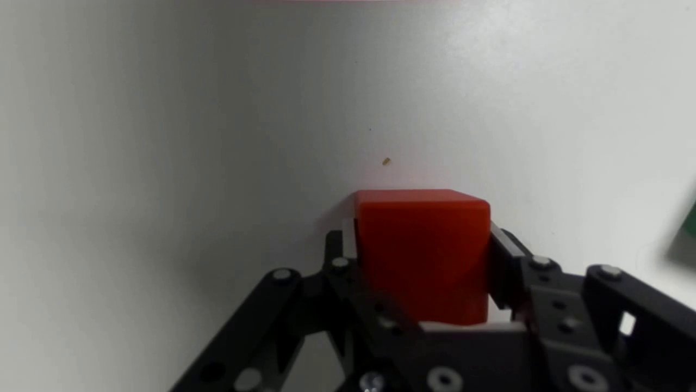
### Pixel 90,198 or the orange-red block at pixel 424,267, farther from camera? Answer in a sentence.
Of the pair pixel 90,198 and the orange-red block at pixel 424,267, the one farther out is pixel 90,198.

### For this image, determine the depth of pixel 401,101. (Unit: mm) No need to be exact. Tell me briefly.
Pixel 401,101 appears at a camera distance of 186 millimeters.

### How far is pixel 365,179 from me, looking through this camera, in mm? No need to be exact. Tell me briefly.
The distance between the lens and pixel 365,179 is 194 millimeters.

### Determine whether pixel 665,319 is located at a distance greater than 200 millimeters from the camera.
no

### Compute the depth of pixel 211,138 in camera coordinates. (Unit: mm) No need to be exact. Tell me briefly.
The z-distance from the camera to pixel 211,138 is 193 millimeters.

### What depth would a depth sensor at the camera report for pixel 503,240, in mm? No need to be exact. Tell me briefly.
Pixel 503,240 appears at a camera distance of 145 millimeters.

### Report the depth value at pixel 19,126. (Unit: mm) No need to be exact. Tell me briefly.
The depth at pixel 19,126 is 197 millimeters.

